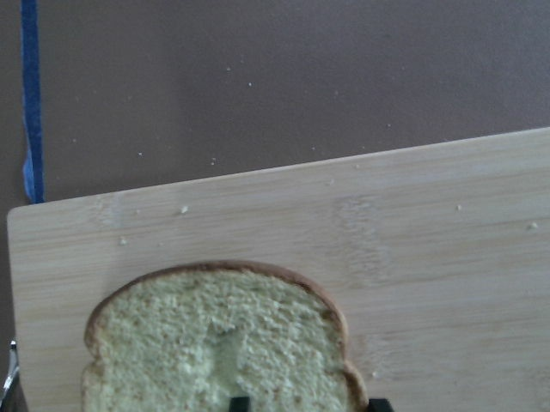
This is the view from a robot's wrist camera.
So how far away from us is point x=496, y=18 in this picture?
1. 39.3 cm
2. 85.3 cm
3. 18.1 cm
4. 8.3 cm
3.
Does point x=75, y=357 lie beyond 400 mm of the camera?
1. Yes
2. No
2.
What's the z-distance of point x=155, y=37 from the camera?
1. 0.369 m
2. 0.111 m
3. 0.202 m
3.
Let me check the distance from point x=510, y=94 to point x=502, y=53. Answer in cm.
1.9 cm
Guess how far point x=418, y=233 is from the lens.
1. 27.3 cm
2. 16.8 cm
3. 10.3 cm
2.
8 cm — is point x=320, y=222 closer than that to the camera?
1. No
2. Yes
1.
